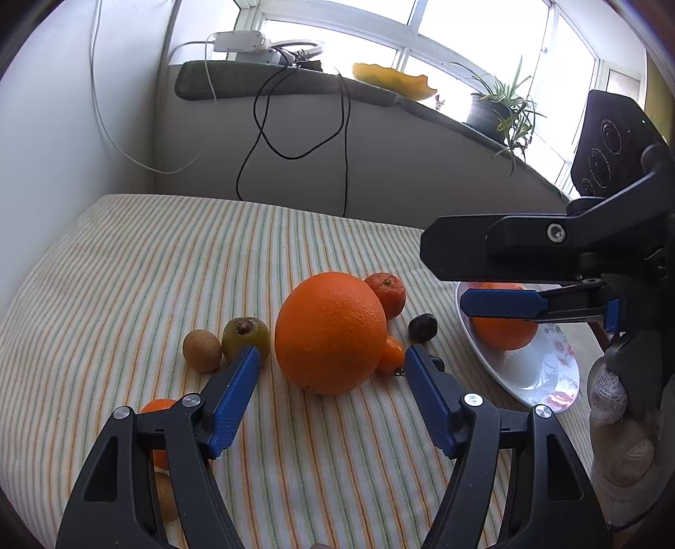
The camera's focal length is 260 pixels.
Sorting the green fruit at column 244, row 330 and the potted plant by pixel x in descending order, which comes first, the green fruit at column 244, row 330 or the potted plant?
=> the potted plant
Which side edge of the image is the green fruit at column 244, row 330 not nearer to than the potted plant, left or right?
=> right
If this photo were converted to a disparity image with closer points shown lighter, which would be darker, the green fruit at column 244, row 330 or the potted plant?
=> the potted plant
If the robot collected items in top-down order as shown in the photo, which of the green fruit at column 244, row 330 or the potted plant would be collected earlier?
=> the potted plant
